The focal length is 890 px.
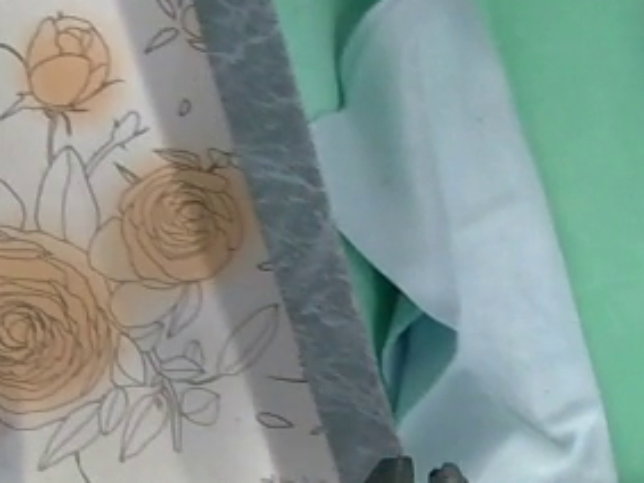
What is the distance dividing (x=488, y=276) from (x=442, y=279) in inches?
1.00

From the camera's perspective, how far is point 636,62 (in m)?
0.195

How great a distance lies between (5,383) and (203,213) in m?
0.057

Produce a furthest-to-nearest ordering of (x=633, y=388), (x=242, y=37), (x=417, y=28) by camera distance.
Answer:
(x=633, y=388) → (x=417, y=28) → (x=242, y=37)

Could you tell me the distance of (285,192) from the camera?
6.23 inches

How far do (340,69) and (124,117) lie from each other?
0.048m

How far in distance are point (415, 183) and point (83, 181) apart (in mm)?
72

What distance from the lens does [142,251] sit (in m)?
0.204

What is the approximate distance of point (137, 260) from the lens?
0.204 m

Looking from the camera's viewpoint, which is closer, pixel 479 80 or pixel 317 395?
pixel 317 395

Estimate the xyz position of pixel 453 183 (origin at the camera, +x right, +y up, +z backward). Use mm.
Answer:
(29, 13, -197)

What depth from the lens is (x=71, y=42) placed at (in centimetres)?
19.9

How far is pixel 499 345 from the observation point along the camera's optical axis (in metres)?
0.202

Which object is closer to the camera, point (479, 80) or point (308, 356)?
point (308, 356)

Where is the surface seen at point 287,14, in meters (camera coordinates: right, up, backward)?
(-0.005, 0.038, -0.159)

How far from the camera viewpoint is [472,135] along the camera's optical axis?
0.659ft

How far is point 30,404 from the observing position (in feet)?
0.654

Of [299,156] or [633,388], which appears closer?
[299,156]

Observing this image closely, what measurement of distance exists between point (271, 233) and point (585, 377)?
0.317 feet

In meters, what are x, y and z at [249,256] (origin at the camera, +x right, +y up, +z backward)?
(-0.016, -0.004, -0.210)

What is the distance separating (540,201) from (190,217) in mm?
81

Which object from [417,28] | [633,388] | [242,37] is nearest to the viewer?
[242,37]

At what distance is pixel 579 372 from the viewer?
0.697 feet
